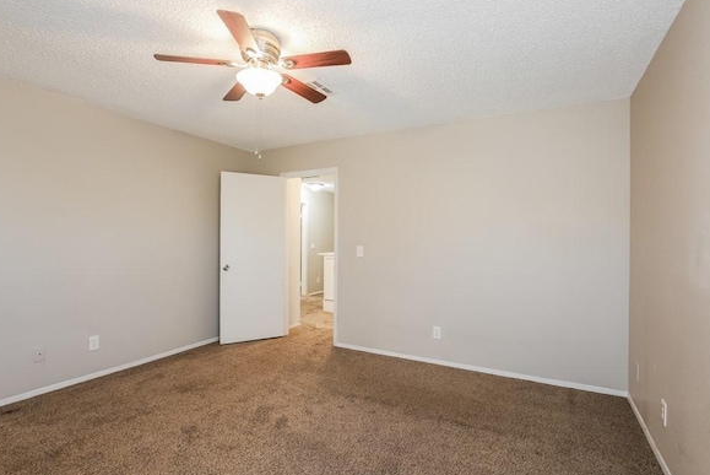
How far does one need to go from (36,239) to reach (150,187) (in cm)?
105

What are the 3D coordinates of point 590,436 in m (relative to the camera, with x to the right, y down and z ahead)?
(1.50, 1.27, 2.17)

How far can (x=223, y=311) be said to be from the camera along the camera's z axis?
407 cm

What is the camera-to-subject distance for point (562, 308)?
2954 mm

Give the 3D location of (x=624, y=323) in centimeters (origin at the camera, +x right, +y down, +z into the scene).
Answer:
(216, 69, 274)

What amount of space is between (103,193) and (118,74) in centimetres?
116

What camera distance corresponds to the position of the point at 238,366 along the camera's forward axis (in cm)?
335

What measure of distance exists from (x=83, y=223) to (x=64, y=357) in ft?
3.72

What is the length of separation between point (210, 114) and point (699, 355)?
12.3 feet

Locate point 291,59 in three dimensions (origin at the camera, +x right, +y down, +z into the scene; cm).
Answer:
(-33, -93, 182)

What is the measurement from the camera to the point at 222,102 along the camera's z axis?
297cm

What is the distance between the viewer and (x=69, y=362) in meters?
2.90

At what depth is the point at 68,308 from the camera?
2.90m

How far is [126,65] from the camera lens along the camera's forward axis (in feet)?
7.78

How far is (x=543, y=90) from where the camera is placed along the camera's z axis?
267cm

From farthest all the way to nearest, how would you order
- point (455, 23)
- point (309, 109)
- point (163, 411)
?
point (309, 109), point (163, 411), point (455, 23)

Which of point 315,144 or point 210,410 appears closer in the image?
point 210,410

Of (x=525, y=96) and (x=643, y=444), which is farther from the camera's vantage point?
(x=525, y=96)

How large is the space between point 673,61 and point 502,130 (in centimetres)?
141

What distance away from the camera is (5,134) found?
255 centimetres

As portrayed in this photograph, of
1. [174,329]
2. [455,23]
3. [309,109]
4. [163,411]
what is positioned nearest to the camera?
[455,23]

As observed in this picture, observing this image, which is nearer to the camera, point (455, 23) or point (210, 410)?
point (455, 23)

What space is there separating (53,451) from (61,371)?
3.60 feet
